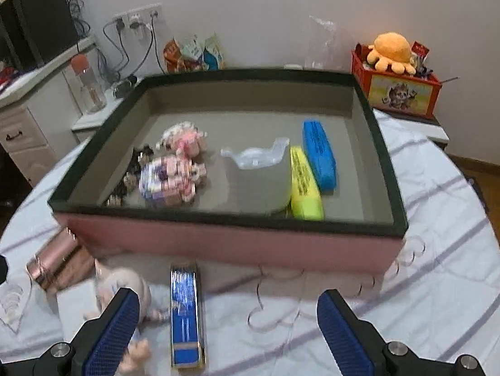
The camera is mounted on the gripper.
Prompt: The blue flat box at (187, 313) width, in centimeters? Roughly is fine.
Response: 2 centimeters

